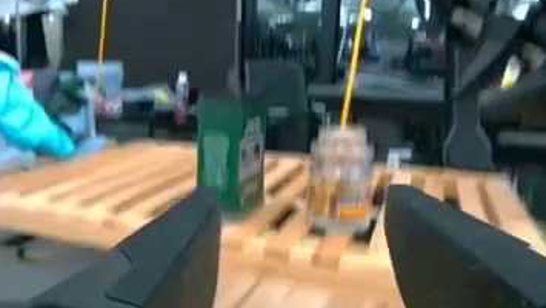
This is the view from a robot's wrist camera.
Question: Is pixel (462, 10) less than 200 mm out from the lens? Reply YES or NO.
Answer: NO

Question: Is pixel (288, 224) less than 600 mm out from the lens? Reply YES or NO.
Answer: YES

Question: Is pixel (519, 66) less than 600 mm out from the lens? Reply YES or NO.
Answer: YES

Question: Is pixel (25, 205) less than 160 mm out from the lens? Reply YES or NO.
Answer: NO

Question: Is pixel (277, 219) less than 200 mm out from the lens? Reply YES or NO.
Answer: NO

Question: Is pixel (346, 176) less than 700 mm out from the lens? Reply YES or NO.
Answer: YES

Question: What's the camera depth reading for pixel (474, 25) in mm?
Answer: 429 mm

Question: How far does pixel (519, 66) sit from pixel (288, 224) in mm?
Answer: 216 mm

